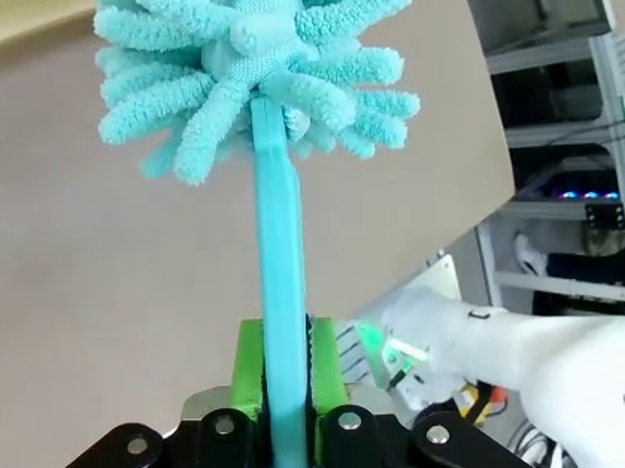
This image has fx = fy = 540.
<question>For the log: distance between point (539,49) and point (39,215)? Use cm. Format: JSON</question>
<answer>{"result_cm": 181.9}</answer>
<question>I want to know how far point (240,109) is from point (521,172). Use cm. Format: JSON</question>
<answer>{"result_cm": 224.1}</answer>
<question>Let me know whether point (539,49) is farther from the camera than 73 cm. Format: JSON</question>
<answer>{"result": true}</answer>
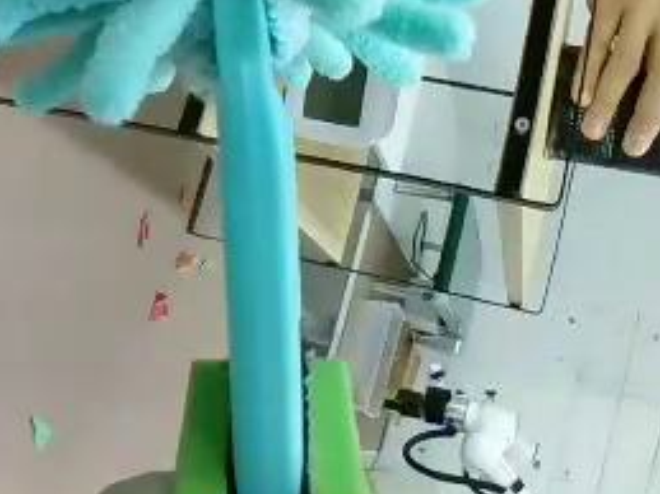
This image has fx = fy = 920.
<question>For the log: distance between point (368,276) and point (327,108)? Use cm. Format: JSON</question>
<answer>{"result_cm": 187.0}</answer>
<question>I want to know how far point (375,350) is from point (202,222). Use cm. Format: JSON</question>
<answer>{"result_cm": 176.1}</answer>
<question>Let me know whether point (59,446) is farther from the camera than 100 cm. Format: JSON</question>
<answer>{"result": false}</answer>
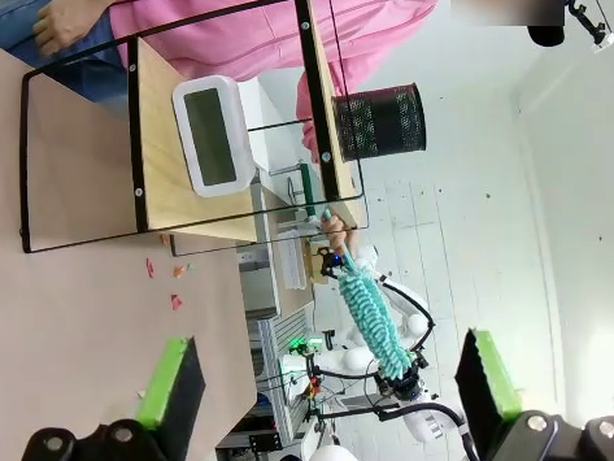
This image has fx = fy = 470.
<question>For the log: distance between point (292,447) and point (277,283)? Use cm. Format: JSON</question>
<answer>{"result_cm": 89.1}</answer>
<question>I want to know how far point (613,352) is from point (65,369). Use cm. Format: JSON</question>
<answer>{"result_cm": 337.1}</answer>
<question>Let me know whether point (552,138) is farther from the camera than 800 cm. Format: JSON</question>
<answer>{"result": false}</answer>
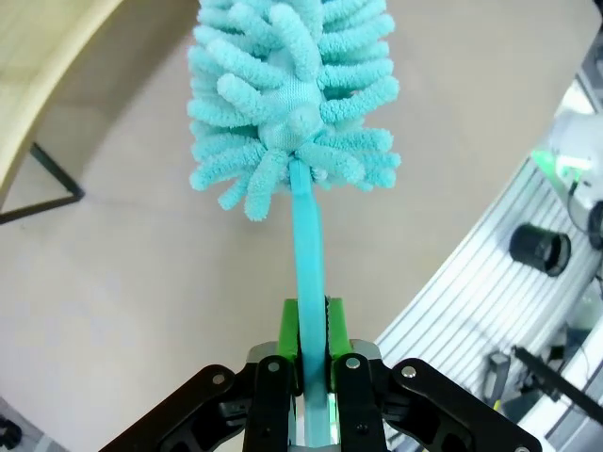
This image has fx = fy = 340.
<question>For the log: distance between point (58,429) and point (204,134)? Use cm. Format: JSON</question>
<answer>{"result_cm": 52.1}</answer>
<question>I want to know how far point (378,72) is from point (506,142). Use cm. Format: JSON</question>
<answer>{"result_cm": 35.7}</answer>
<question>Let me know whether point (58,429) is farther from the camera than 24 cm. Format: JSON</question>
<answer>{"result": true}</answer>
